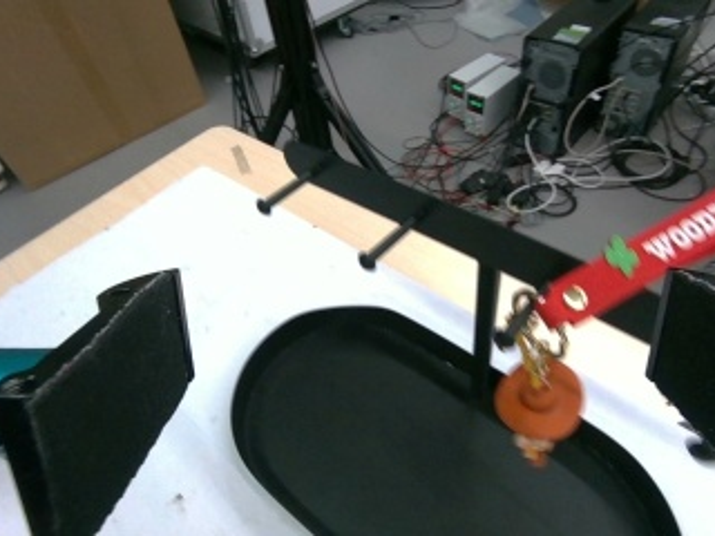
- viewer distance to the spot at (249, 458): 13 inches
- the spot at (439, 481) vs the black stand at pixel (407, 206) nearer: the black stand at pixel (407, 206)
